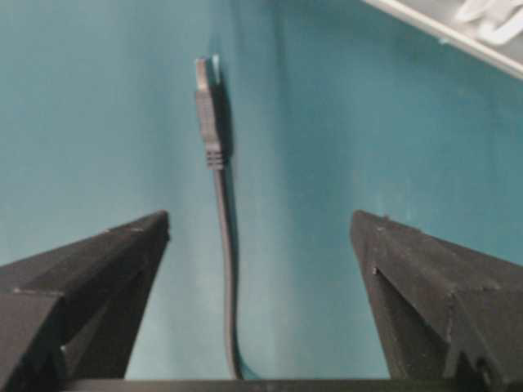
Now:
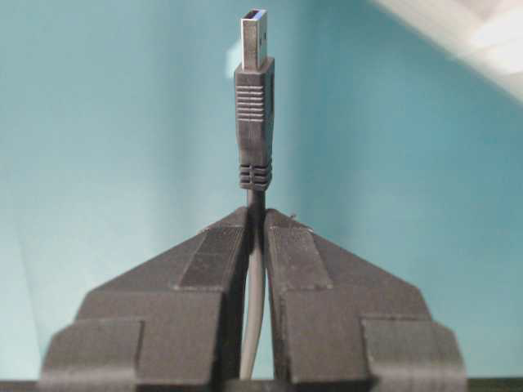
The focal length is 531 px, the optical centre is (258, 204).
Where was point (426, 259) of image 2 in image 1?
hidden
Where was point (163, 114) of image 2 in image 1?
[160, 130]
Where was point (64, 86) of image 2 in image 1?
[56, 109]
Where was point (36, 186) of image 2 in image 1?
[35, 218]
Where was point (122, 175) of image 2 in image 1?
[124, 200]
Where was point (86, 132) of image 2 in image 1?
[82, 156]
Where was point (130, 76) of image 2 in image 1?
[122, 92]
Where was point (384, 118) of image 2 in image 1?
[402, 113]
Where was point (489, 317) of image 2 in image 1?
out of view
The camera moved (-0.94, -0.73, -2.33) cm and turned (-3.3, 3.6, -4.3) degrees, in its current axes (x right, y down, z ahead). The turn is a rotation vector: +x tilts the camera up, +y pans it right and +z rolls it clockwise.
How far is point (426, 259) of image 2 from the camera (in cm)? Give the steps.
In image 1: hidden, so can't triangulate
Depth by eye ≈ 28.1 cm
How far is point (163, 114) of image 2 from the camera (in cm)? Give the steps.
In image 1: (160, 130)
Lens distortion: small
With the camera's turn undone = (160, 130) rotated by (3.3, -3.6, 4.3) degrees = (131, 89)
Disparity in x = 131 - 163 = -32 px
Pixels from centre = 131 - 258 = -127 px
Depth = (focal length · move right - pixels from centre · move ahead) / disparity = (531 · (-0.94) - (-127) · (-2.33)) / (-32) = (-499.14 - 295.91) / (-32) = -795.05 / (-32) = 24.8 cm
